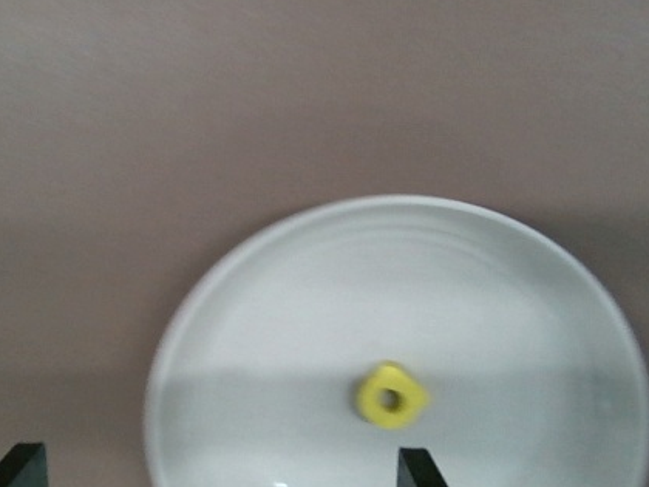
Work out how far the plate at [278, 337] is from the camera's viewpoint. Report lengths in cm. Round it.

Somewhere near 26 cm.

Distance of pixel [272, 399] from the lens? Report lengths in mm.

Maybe 261 mm.

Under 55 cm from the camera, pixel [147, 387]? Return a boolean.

True

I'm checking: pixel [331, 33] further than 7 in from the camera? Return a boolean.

True

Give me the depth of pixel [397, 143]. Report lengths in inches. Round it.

That's 10 in.

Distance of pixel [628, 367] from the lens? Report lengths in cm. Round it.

Looks like 24 cm.

